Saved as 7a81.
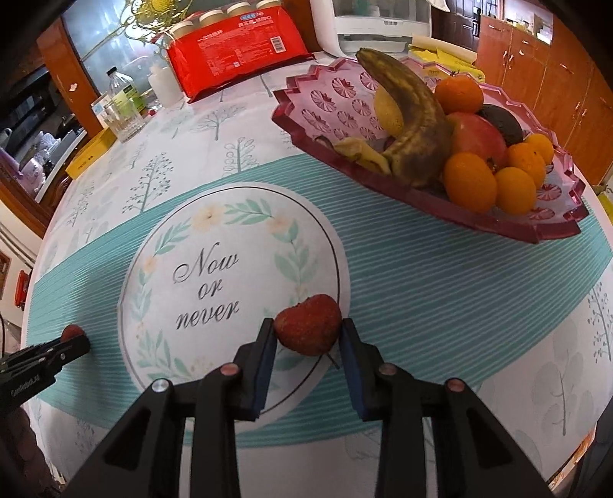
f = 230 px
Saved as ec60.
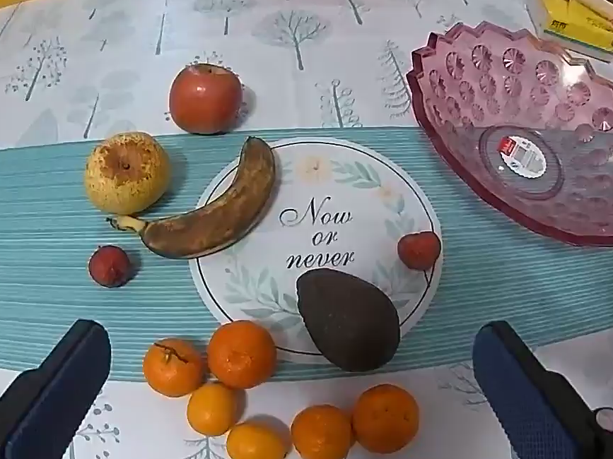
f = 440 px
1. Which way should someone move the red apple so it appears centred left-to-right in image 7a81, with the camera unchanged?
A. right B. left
B
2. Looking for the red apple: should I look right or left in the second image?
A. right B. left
B
